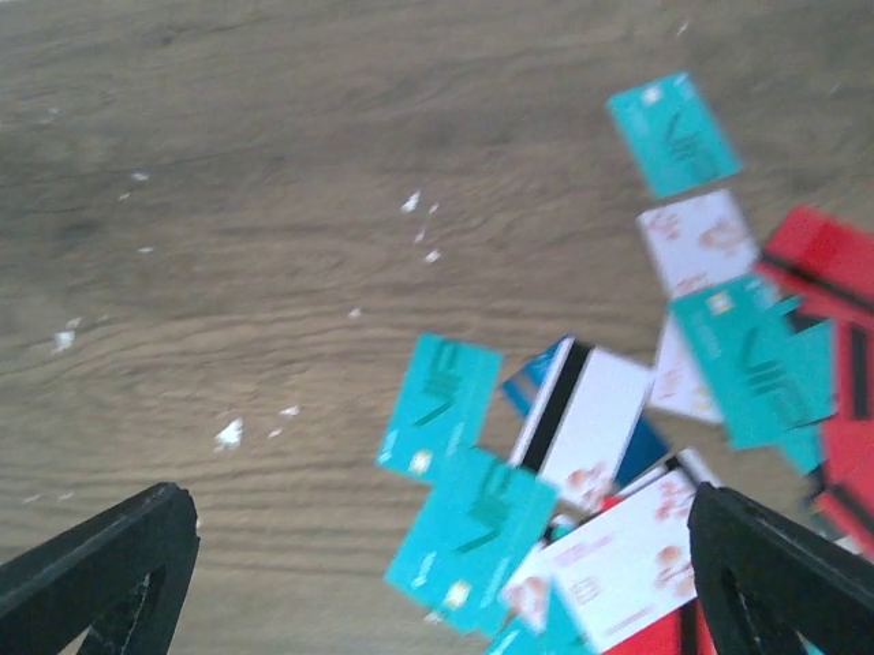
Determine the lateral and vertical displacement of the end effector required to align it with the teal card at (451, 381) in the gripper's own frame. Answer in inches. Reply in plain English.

The sideways and vertical offset from the gripper's axis to the teal card at (451, 381) is 0.2 in right and 3.8 in down.

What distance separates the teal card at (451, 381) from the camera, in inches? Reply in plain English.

The camera is separated from the teal card at (451, 381) by 12.8 in.

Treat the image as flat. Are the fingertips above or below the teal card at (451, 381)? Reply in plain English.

The fingertips appear below the teal card at (451, 381) in the image.

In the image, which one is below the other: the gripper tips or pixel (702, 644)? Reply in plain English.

Pixel (702, 644) appears below the gripper tips in the image.

